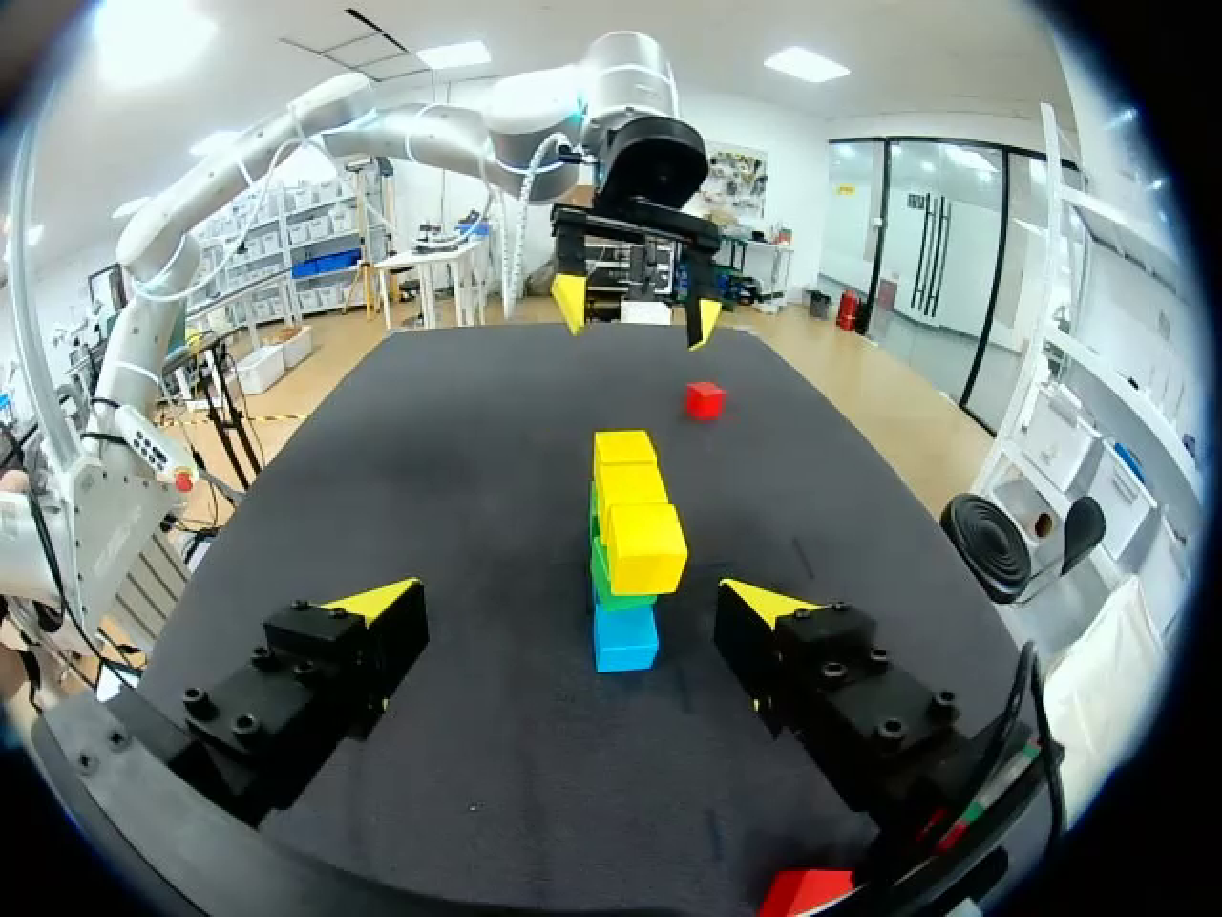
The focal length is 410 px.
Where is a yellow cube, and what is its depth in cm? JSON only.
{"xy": [646, 549], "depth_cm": 16.1}
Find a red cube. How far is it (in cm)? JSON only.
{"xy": [707, 400], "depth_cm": 41.7}
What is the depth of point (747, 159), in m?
3.462
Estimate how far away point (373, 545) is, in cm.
26.5
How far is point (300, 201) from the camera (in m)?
2.980
